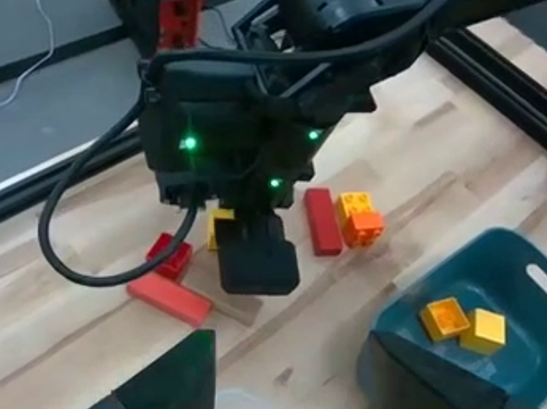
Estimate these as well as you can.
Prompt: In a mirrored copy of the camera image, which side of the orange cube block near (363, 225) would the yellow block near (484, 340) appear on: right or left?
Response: left

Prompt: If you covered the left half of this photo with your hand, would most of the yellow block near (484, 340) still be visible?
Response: yes

